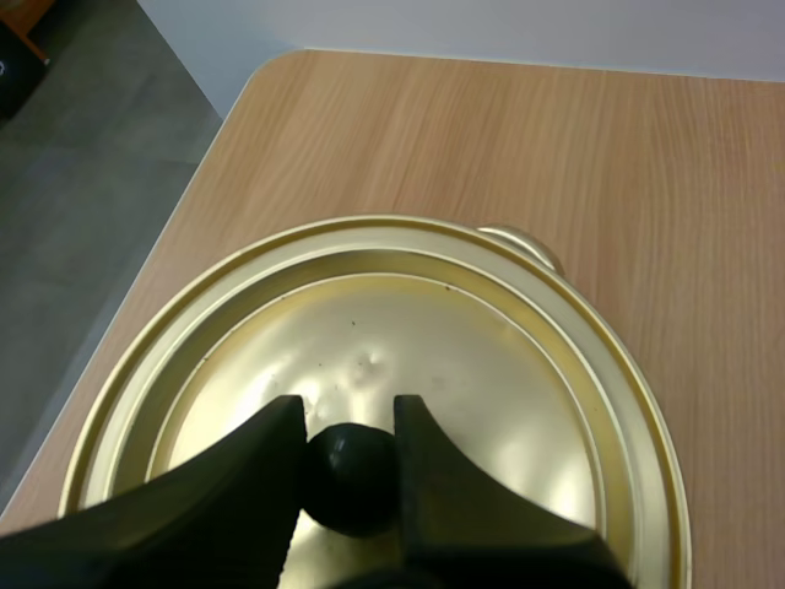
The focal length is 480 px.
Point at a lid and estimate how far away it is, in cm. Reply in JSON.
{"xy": [350, 313], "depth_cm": 16.5}
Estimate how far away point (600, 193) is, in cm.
30.8
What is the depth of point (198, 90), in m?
1.582
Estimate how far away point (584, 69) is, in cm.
35.6
